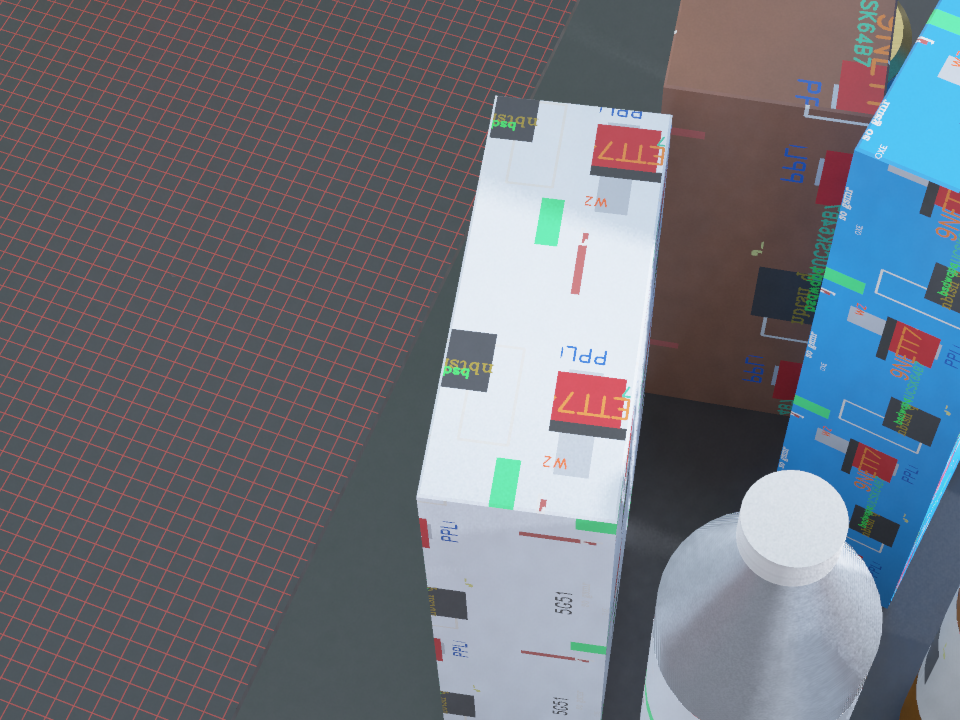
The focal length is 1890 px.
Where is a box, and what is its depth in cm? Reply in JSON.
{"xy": [757, 187], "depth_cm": 65.5}
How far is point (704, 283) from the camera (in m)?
0.713
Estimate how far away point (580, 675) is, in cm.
65.4
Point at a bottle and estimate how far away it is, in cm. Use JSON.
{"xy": [765, 612], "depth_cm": 54.3}
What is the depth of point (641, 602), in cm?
74.6
